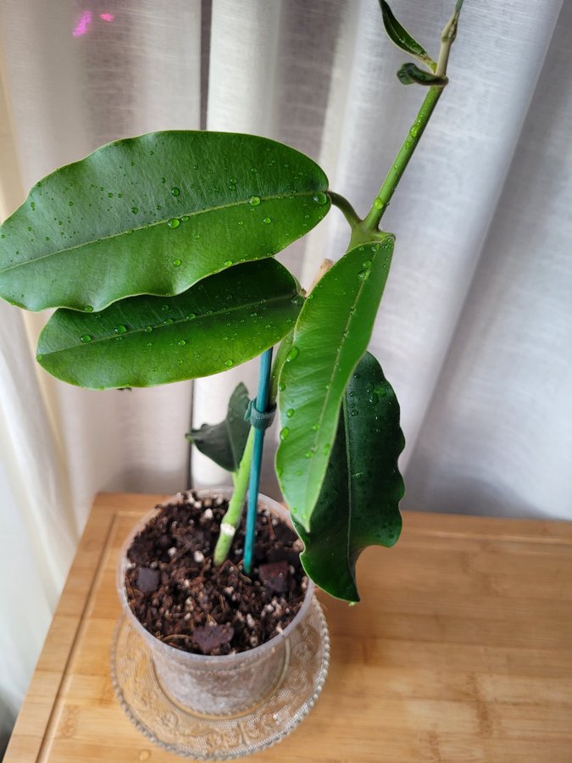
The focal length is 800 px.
In the real world, how wide is the blue plastic stake? Reply in plain English. 0.5 centimeters
For my depth test, please say which of the blue plastic stake and the green stem at pixel <402, 159> is the farther object. Reply in plain English. Farther: the blue plastic stake
Determine the physical width of the clear plastic pot. Reply in plain English. Something like 10.7 centimeters.
I'm about to grab the green stem at pixel <402, 159>. How wide is it? Reply in plain English. Something like 0.7 centimeters.
